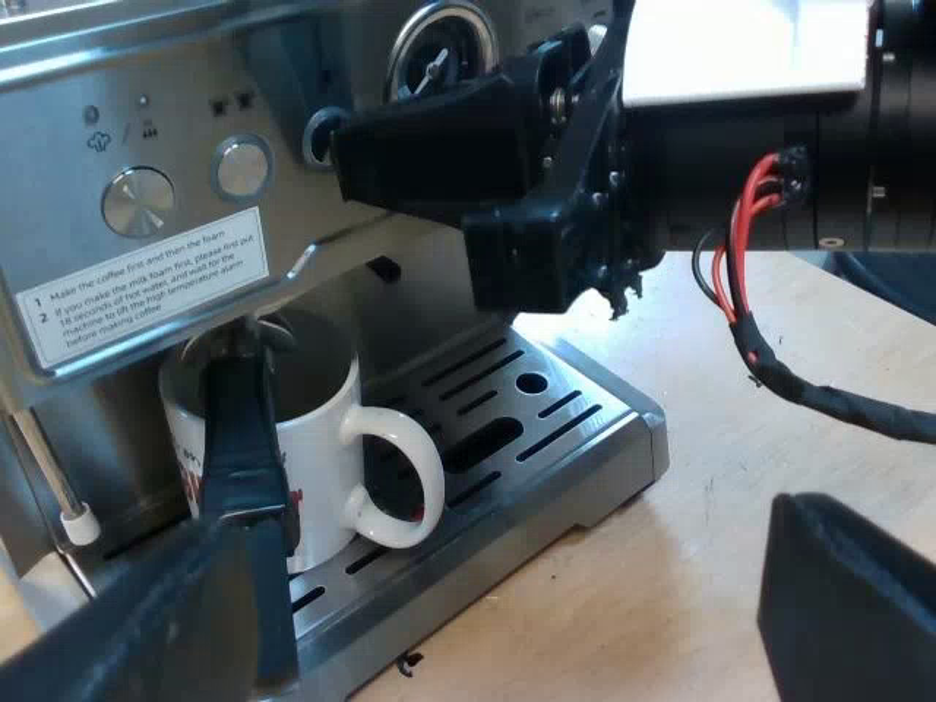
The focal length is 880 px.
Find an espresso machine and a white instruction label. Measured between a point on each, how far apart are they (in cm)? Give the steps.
Espresso machine: at (173, 205), depth ≈ 23.5 cm
White instruction label: at (95, 306), depth ≈ 23.5 cm
Gap across the image ≈ 3.3 cm
Depth gap = 23.5 − 23.5 = 0.0 cm
Distance = √(gap across the image² + depth gap²) = √(3.3² + 0.0²) = 3.3 cm
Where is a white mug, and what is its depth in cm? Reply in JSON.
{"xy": [323, 420], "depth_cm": 35.4}
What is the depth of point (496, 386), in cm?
50.8
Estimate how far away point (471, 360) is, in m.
0.525
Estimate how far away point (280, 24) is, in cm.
23.1
